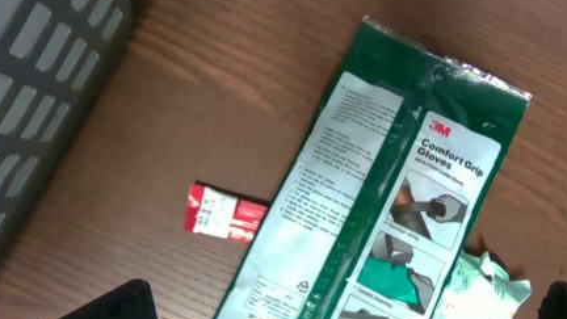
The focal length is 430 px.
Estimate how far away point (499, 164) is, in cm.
31.0
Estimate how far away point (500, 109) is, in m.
0.315
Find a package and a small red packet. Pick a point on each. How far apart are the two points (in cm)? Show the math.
Package: at (369, 219), depth ≈ 29.5 cm
Small red packet: at (223, 214), depth ≈ 30.9 cm
Gap in the image plane ≈ 10.5 cm
Depth gap = 30.9 − 29.5 = 1.4 cm
Total distance = √(gap in the image plane² + depth gap²) = √(10.5² + 1.4²) = 10.6 cm
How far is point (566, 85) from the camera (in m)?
0.357
